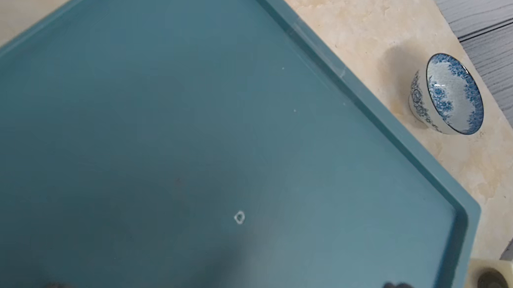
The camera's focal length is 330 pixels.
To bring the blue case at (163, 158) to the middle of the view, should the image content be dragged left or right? Right.
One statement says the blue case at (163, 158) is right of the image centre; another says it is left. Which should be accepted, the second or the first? The second.
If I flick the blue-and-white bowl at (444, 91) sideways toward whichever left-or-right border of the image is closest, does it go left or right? Right.
